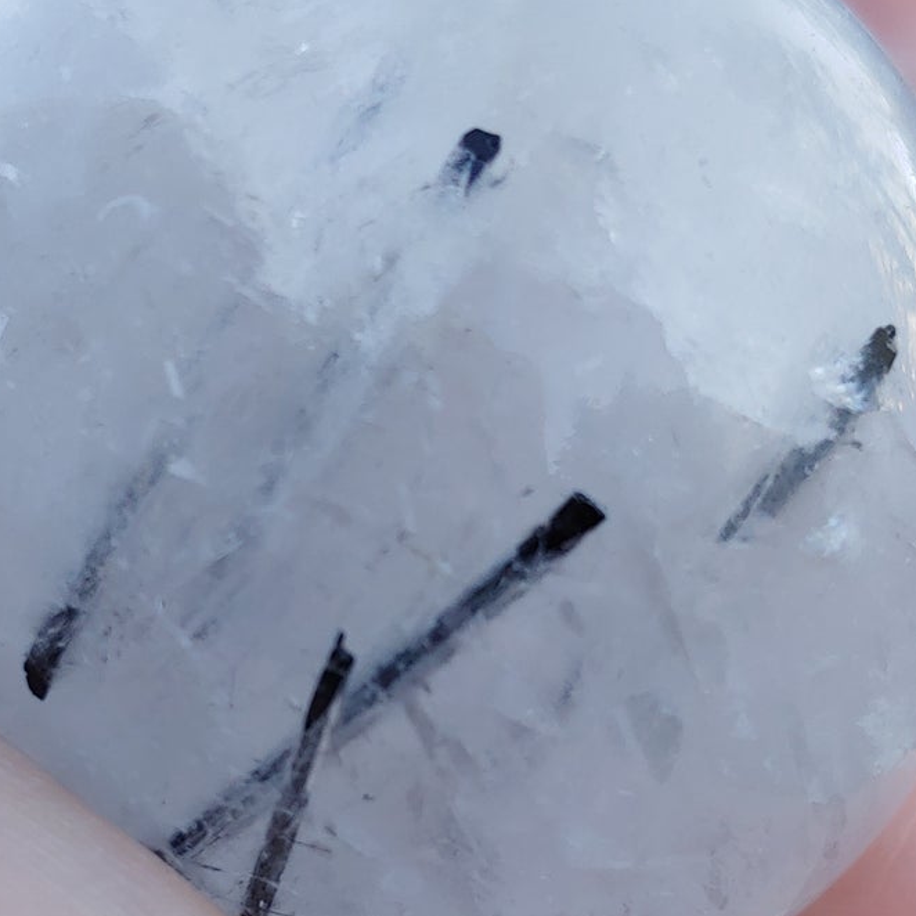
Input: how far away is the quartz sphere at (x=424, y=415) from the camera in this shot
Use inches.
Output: 6.4
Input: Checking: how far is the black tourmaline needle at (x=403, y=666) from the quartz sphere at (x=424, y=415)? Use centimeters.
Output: 1.1
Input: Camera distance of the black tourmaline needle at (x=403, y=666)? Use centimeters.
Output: 16.6
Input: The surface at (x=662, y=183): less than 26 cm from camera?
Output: Yes
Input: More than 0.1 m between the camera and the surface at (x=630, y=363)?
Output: Yes
